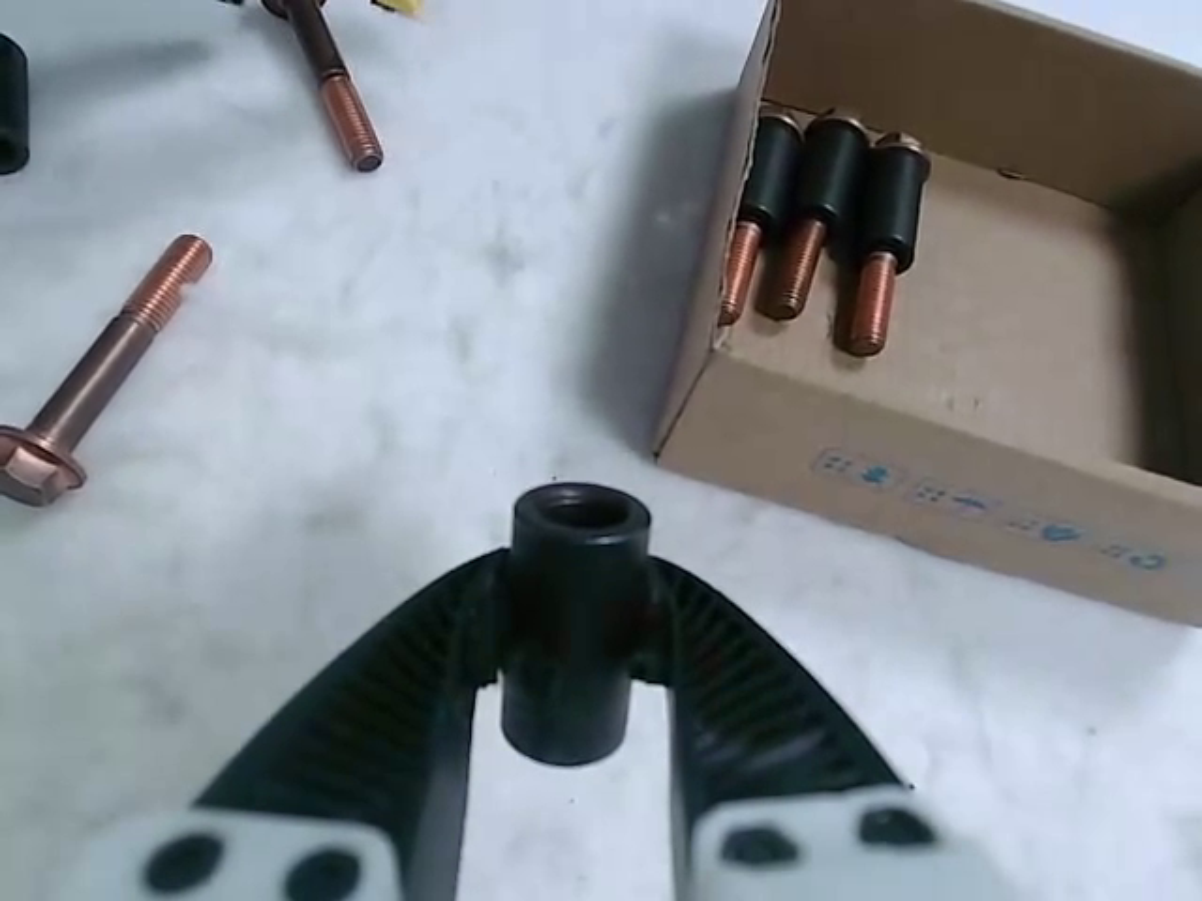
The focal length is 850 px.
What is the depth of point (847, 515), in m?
0.208
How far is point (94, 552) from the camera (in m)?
0.179
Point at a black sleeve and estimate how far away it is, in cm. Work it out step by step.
Position in the image: (577, 676)
Edge pixels: (577, 765), (588, 484)
Size in pixels = sqrt((588 - 577)**2 + (765 - 484)**2) = 281 px
Real size ~ 4.3 cm
Distance = focal length * real size / size in pixels = 850 * 4.3 / 281 = 13.0 cm
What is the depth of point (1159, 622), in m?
0.218
